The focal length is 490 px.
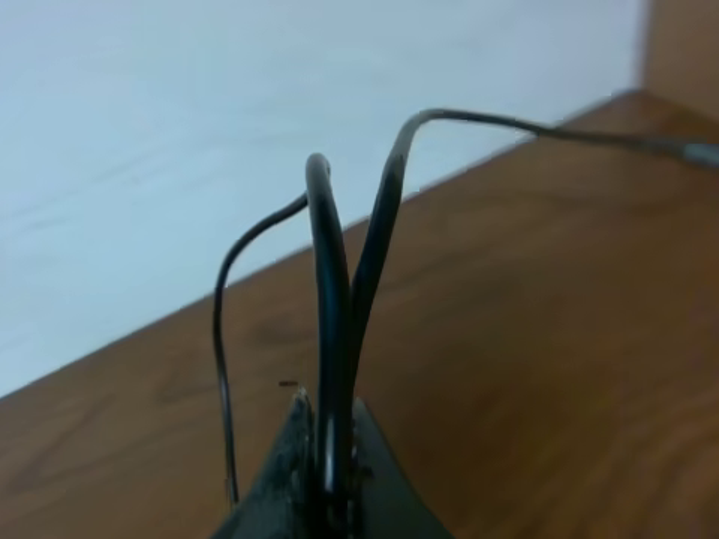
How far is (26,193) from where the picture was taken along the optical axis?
1.145 feet

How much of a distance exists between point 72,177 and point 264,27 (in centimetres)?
18.6

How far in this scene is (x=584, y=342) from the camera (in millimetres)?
349

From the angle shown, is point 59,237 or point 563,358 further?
point 59,237

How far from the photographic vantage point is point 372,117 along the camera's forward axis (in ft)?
1.426

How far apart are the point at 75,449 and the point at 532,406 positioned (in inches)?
13.99

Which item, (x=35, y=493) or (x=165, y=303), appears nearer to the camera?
(x=35, y=493)

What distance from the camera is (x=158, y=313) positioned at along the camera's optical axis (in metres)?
0.459

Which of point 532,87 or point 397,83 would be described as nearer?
point 397,83

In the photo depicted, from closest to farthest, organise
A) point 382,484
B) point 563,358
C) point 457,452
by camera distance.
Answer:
point 382,484
point 457,452
point 563,358

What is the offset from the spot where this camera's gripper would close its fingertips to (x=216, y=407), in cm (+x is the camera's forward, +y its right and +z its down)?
(28.5, -10.6, 7.6)

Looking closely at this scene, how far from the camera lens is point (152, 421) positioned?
0.384 metres

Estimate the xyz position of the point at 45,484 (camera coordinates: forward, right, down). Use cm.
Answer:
(36.5, -25.0, 17.1)

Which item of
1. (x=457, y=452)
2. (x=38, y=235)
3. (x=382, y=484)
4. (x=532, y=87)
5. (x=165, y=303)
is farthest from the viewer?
(x=532, y=87)

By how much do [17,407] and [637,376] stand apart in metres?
0.513

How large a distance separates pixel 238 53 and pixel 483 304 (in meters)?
0.269

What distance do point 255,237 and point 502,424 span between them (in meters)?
0.268

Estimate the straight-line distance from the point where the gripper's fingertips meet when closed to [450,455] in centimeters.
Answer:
24.3

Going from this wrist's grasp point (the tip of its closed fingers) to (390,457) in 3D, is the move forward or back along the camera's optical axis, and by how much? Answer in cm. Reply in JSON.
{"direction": "back", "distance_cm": 2.2}

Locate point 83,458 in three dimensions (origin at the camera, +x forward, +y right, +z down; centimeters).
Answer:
(37.4, -22.3, 15.3)

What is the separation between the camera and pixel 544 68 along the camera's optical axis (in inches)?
18.95

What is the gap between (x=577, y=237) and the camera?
0.416 meters

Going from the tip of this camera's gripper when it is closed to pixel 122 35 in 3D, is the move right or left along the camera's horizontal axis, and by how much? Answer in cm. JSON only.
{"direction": "left", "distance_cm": 15.6}

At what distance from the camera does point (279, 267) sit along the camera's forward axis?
1.566 feet

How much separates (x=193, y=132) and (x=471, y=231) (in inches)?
10.02

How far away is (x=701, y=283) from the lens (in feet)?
1.180

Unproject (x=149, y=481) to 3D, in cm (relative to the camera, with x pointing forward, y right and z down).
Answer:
(34.7, -15.6, 15.7)
